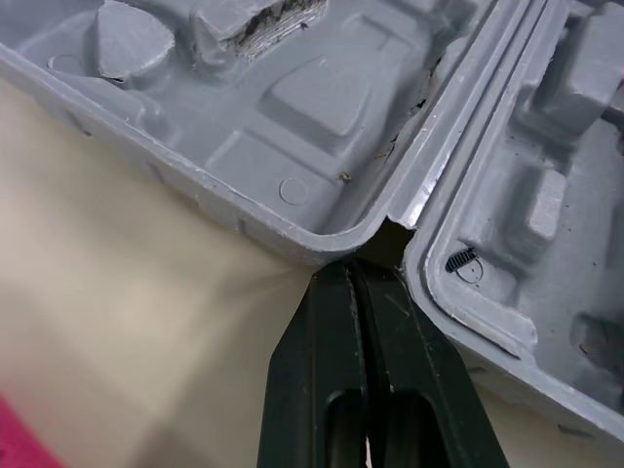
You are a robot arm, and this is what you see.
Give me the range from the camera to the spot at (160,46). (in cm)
10.9 centimetres.
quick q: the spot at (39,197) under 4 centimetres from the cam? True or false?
False.
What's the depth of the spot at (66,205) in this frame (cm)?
10.0 centimetres.
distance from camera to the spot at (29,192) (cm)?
10.0 centimetres.
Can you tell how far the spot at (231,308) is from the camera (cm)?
9.5 centimetres.
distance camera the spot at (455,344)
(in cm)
7.5 centimetres.
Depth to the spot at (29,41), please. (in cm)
10.6 centimetres.
